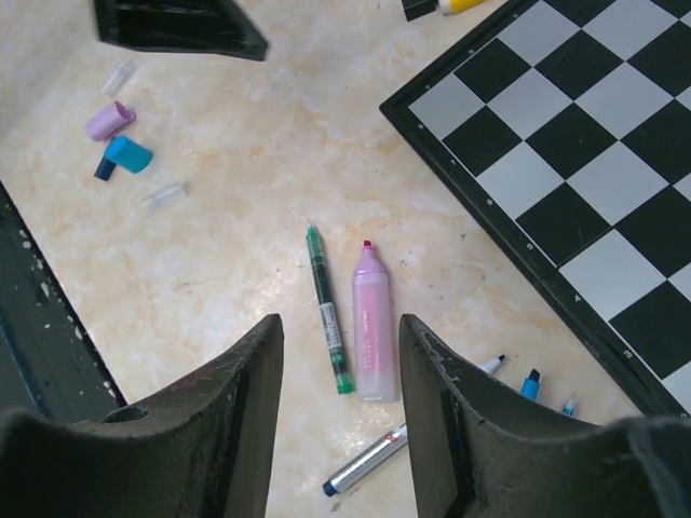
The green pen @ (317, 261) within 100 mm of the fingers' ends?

Nope.

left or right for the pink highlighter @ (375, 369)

Right.

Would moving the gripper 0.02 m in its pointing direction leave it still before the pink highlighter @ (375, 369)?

Yep.

